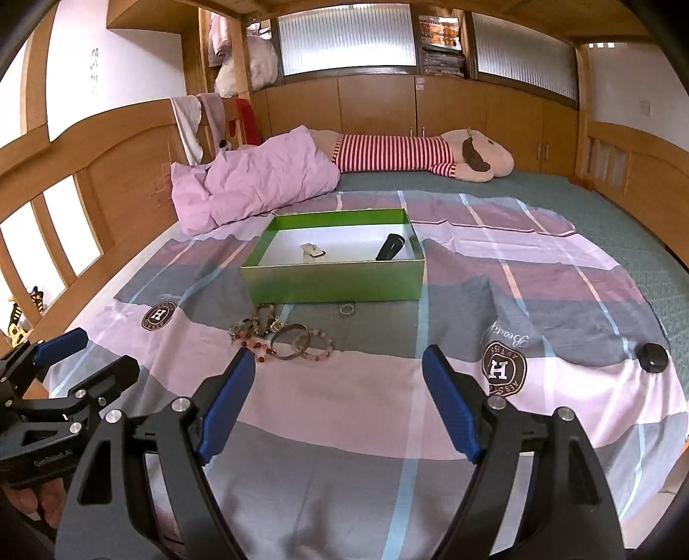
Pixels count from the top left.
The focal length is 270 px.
From the viewpoint of this shot, is the surface at [456, 337] under 20 centimetres away? Yes or no?
No.
Which would the camera see as farther away: the surface at [274, 372] or the surface at [296, 94]?
surface at [296, 94]
Guess how far the surface at [308, 354] is from the lens. Answer in cm.
33.4
Checking: how far is the surface at [338, 402] from my camera right now in cm?
27.6
Determine the distance from the surface at [308, 354] to the surface at [296, 94]. Answer in cm.
131.6
From where this photo was taken, how far away is the surface at [338, 55] in cm?
101.8
Work out how far the surface at [449, 160] is from the camera's viewpoint. Answer in cm.
95.7
